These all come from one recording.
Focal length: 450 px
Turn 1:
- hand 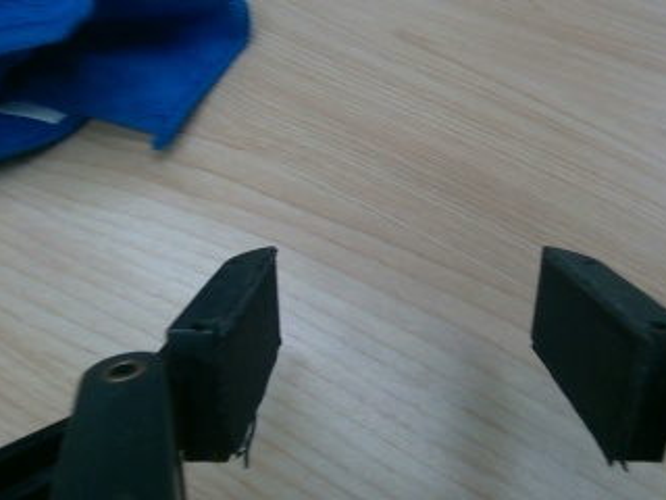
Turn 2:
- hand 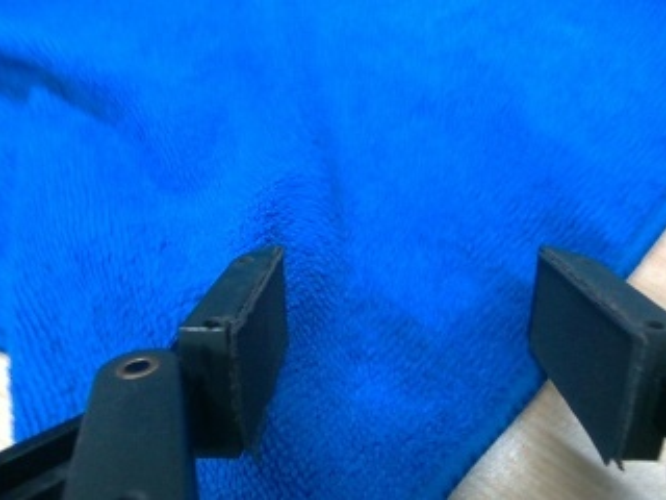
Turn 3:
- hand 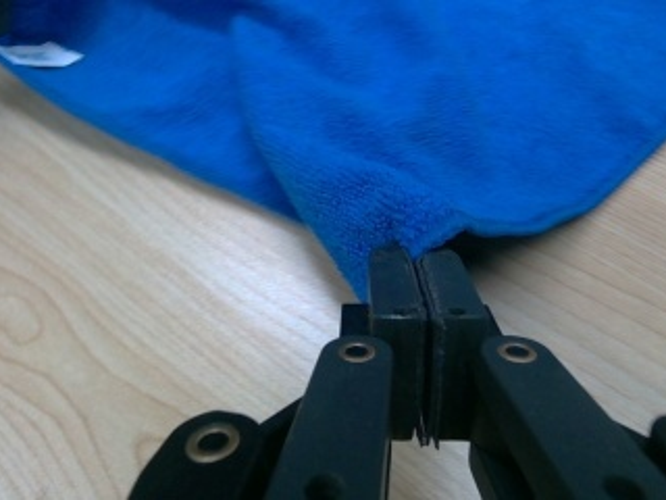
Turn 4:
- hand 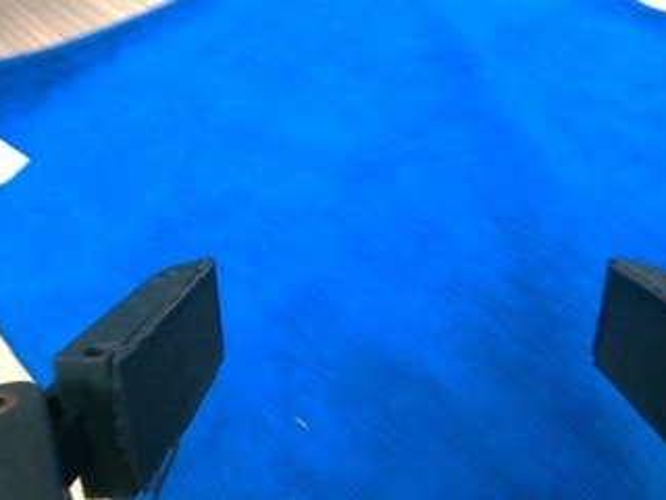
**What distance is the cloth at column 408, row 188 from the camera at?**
0.166 meters

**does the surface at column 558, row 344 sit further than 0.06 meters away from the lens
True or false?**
true

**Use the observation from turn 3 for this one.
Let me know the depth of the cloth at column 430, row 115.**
0.176 meters

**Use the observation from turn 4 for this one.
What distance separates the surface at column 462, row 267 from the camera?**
0.148 meters

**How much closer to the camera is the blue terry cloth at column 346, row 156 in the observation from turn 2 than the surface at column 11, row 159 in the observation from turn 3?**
0.069 meters

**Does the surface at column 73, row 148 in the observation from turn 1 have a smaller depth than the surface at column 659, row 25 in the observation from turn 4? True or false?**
true

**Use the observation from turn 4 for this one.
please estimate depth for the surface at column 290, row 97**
0.198 meters

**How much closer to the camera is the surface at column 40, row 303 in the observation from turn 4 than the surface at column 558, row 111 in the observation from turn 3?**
0.025 meters

